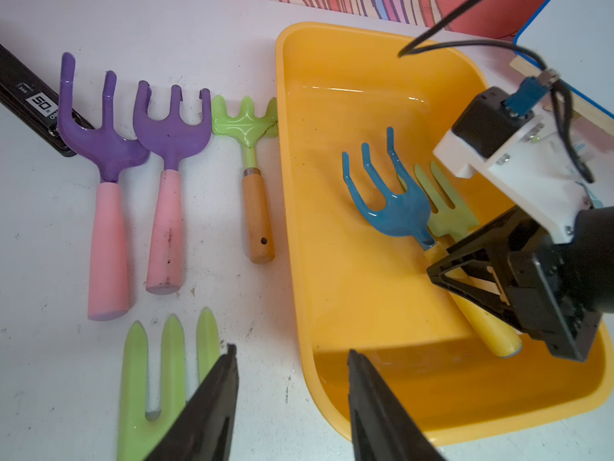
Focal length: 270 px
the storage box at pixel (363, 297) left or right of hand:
right
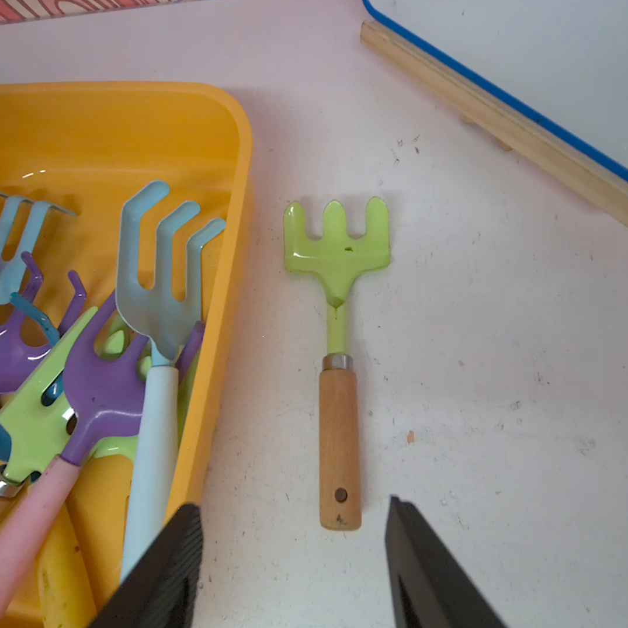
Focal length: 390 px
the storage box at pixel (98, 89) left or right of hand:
left
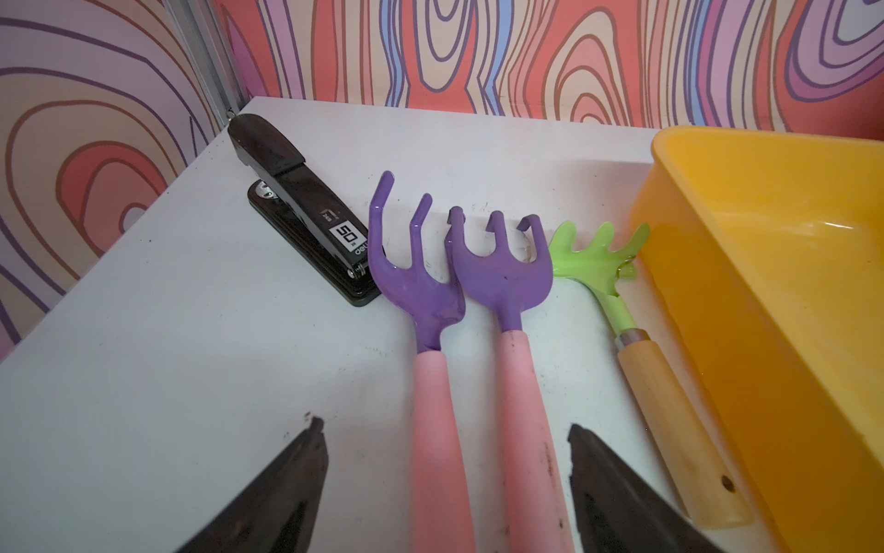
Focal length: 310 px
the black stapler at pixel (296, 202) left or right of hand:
left
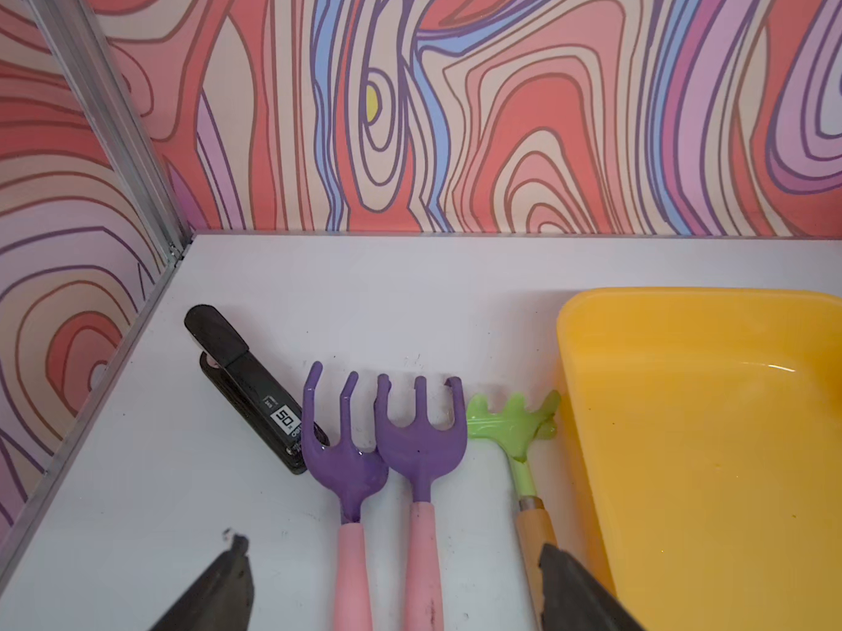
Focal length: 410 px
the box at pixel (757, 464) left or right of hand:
right
